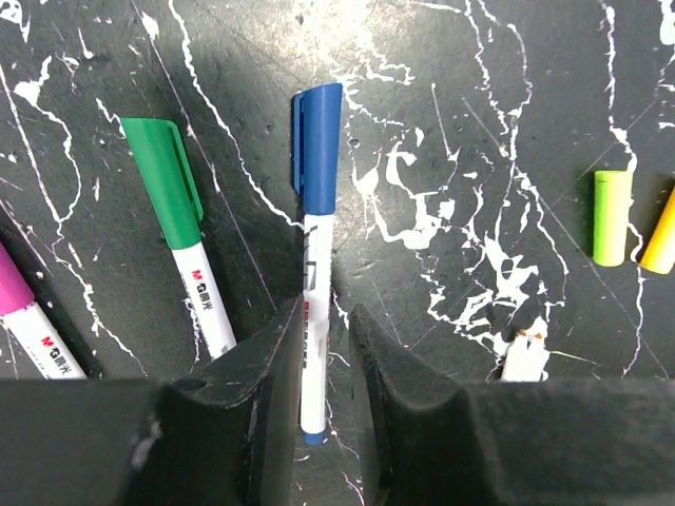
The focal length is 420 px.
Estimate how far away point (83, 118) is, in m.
0.123
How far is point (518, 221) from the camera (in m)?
0.168
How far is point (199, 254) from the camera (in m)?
0.136
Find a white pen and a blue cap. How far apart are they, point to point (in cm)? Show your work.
White pen: at (24, 318), depth ≈ 13.1 cm
Blue cap: at (317, 105), depth ≈ 12.5 cm
Gap in the image plane ≈ 11.4 cm
Depth gap = 13.1 - 12.5 = 0.6 cm
Straight-line distance = √(gap in the image plane² + depth gap²) = √(11.4² + 0.6²) = 11.4 cm
